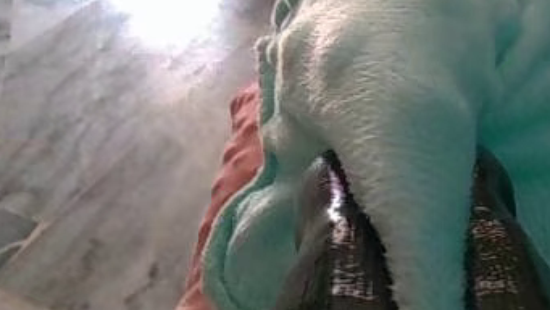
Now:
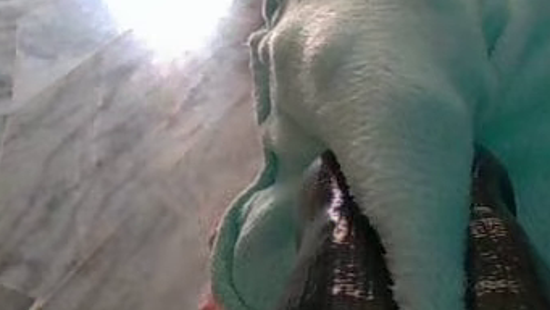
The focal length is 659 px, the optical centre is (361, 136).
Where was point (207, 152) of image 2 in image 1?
[211, 90]
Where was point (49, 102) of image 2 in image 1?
[48, 44]
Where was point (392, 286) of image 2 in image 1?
on the gripper
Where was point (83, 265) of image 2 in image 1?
[87, 192]
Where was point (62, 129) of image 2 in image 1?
[62, 69]
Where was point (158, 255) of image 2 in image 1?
[164, 184]
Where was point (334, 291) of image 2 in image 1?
on the gripper
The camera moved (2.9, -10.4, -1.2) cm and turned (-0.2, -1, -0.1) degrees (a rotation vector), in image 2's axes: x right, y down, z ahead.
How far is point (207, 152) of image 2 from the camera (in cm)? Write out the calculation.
In image 1: (211, 90)
Lens distortion: small
Corrected for the turn = (211, 90) rotated by (0.2, 1, 0.1) degrees = (223, 88)
Parallax in y = 88 - 152 = -64 px
Pixels from centre = 88 - 136 = -48 px
Depth = (focal length × move down - pixels from centre × move ahead) / parallax = (659 × (-10.4) - (-48) × (-1.2)) / (-64) = (-6853.6 - 57.6) / (-64) = -6911.2 / (-64) = 108.0 cm
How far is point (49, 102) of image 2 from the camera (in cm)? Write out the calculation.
In image 1: (48, 44)
Lens distortion: small
Corrected for the turn = (48, 44) rotated by (0.2, 1, 0.1) degrees = (62, 42)
Parallax in y = 42 - 102 = -60 px
Pixels from centre = 42 - 136 = -94 px
Depth = (focal length × move down - pixels from centre × move ahead) / parallax = (659 × (-10.4) - (-94) × (-1.2)) / (-60) = (-6853.6 - 112.8) / (-60) = -6966.4 / (-60) = 116.1 cm
